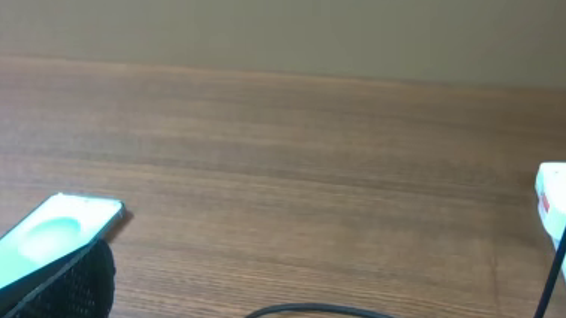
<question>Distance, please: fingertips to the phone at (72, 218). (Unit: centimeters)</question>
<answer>35.3</answer>
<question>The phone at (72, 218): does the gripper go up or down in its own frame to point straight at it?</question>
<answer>down</answer>
